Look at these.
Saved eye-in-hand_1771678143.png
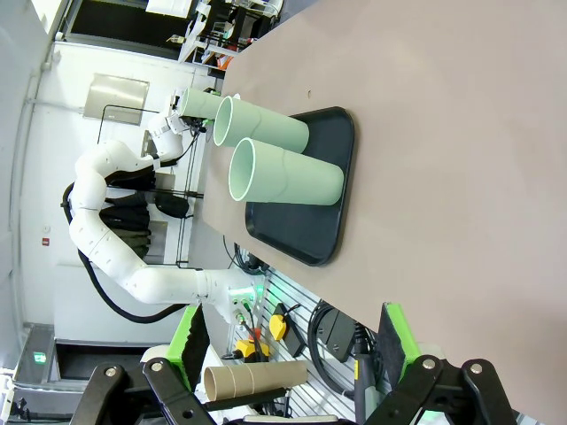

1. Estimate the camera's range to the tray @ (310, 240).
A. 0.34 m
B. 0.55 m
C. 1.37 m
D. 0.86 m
B. 0.55 m
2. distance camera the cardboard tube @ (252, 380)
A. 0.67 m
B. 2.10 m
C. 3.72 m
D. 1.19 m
A. 0.67 m
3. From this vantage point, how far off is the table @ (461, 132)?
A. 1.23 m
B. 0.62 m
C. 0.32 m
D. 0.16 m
C. 0.32 m
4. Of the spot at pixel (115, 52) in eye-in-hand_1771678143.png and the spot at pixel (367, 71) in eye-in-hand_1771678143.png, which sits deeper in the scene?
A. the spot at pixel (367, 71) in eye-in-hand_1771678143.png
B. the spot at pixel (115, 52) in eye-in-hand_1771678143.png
B. the spot at pixel (115, 52) in eye-in-hand_1771678143.png
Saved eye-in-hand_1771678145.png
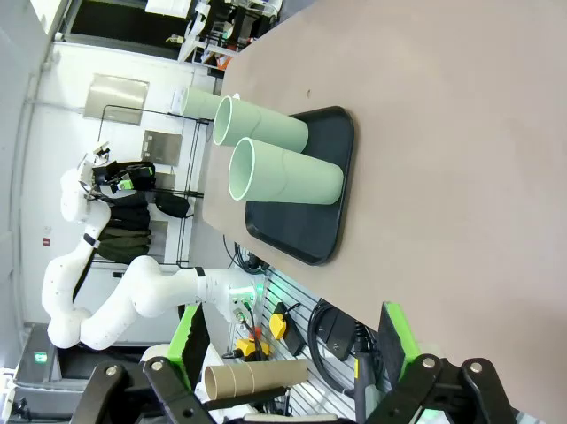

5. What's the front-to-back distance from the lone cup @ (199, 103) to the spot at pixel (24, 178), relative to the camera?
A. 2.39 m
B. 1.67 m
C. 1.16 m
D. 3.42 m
A. 2.39 m
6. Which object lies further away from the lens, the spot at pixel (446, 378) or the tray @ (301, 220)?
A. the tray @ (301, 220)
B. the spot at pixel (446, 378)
A. the tray @ (301, 220)
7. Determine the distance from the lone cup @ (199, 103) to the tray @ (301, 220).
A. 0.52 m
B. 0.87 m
A. 0.52 m
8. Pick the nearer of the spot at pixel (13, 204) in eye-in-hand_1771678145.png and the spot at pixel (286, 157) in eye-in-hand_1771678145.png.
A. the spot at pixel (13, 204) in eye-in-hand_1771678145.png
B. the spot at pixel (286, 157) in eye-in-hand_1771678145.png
B. the spot at pixel (286, 157) in eye-in-hand_1771678145.png
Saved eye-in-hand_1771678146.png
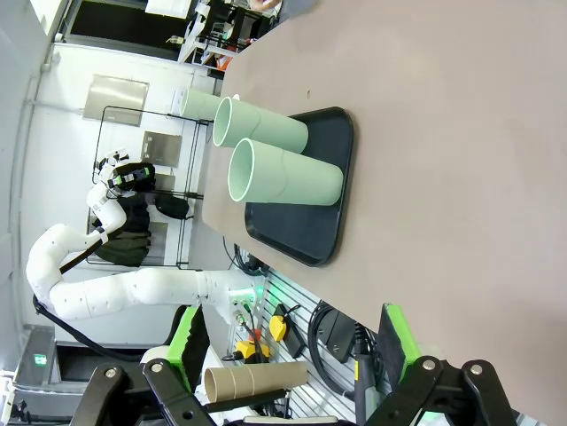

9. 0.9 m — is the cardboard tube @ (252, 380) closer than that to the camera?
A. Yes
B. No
A. Yes
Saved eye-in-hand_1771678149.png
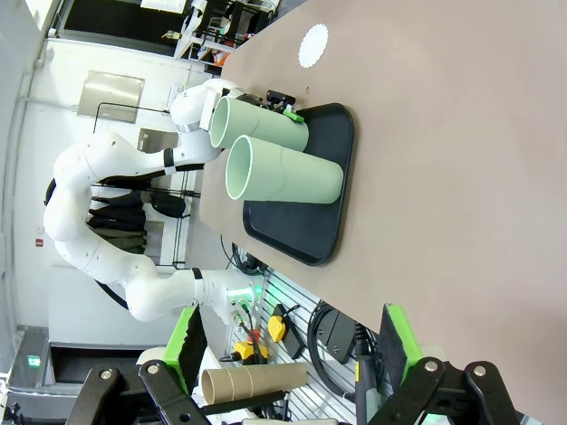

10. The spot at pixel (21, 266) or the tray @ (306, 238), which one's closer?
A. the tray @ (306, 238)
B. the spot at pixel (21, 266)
A. the tray @ (306, 238)
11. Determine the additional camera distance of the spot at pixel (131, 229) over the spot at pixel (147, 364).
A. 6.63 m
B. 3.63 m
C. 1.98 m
B. 3.63 m
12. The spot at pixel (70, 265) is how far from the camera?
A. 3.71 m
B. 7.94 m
A. 3.71 m
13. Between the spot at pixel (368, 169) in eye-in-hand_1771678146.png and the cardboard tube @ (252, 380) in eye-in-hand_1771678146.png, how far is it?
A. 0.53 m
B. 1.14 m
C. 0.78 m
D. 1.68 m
A. 0.53 m
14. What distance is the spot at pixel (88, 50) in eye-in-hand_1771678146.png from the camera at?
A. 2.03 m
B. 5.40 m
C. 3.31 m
C. 3.31 m
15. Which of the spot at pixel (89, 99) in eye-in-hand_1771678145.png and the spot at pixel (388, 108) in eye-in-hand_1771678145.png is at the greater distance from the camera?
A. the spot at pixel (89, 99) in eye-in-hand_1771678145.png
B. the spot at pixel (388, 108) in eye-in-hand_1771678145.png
A. the spot at pixel (89, 99) in eye-in-hand_1771678145.png
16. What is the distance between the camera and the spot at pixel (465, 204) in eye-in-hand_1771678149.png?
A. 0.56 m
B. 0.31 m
B. 0.31 m
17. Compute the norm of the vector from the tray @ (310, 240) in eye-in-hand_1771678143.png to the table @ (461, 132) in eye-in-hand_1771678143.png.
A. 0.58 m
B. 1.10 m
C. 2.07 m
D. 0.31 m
D. 0.31 m
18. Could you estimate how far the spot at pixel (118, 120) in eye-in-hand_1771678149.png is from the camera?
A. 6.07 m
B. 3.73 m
B. 3.73 m
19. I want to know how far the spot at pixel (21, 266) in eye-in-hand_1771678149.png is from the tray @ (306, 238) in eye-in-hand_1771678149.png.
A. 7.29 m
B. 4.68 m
B. 4.68 m
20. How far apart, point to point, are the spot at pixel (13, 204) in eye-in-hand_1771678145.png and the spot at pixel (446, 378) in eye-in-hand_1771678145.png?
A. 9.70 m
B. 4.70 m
B. 4.70 m
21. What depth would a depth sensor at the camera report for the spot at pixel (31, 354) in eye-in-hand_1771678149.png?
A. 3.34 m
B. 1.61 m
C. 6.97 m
A. 3.34 m
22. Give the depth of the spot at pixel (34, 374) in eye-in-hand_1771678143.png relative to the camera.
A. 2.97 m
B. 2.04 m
A. 2.97 m
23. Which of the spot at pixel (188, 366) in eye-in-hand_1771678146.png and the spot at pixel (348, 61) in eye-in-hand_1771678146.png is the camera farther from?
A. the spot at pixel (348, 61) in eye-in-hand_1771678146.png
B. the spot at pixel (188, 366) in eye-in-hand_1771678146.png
A. the spot at pixel (348, 61) in eye-in-hand_1771678146.png
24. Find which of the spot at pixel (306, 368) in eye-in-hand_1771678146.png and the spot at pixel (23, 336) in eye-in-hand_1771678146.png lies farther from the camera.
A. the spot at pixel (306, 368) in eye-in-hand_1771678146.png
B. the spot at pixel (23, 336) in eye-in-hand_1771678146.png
B. the spot at pixel (23, 336) in eye-in-hand_1771678146.png
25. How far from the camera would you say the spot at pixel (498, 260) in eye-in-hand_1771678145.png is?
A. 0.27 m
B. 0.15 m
A. 0.27 m
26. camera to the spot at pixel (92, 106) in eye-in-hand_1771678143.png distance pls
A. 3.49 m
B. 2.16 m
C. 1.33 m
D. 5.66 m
A. 3.49 m
